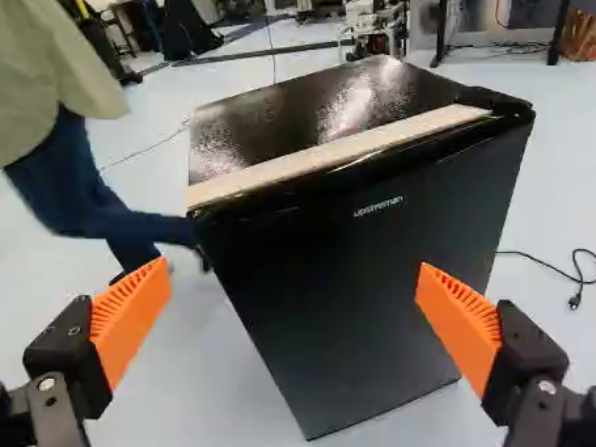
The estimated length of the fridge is 865 mm.
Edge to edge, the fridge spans 456 mm.
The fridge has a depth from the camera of 463 mm.
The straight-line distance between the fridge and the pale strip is 155 mm.
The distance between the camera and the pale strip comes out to 416 mm.
